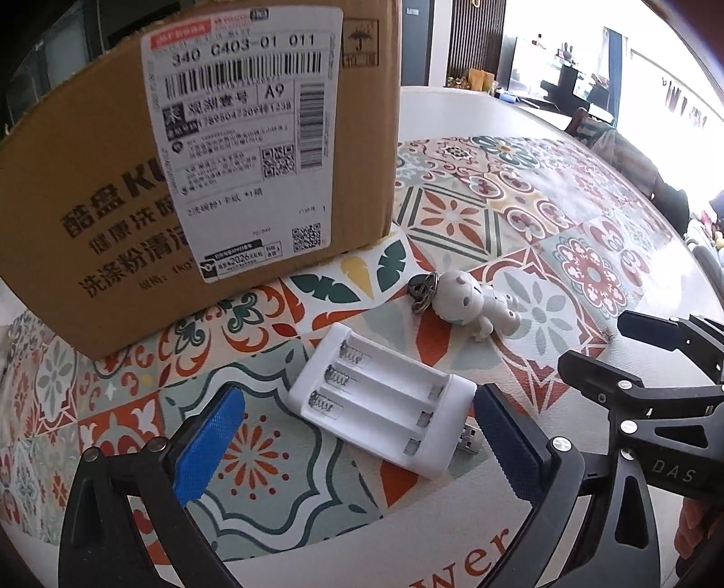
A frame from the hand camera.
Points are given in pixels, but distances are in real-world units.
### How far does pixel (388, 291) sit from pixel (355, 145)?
Approx. 0.085m

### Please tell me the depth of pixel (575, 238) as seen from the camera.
Approx. 0.198m

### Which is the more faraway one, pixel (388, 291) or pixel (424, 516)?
Pixel (388, 291)

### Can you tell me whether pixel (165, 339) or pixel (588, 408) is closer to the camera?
Pixel (588, 408)

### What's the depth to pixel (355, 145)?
Approx. 0.116m

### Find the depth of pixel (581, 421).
Approx. 0.113m

